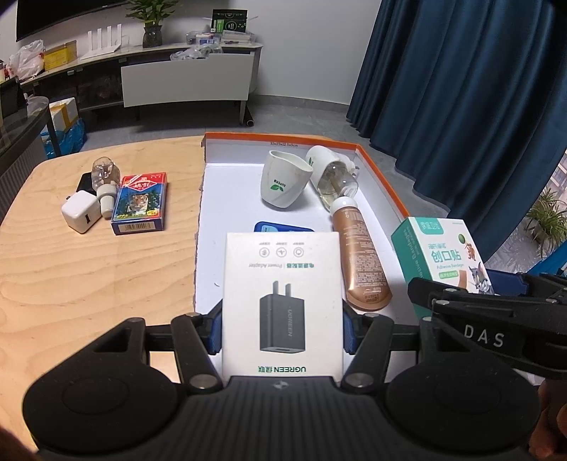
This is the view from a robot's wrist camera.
closer to camera (the spot at pixel (222, 216) vs the spot at pixel (134, 96)):
the spot at pixel (222, 216)
the spot at pixel (222, 216)–the spot at pixel (134, 96) distance:
1.068 m
excess range of the spot at pixel (392, 205) relative to the spot at pixel (382, 329):
0.212 m
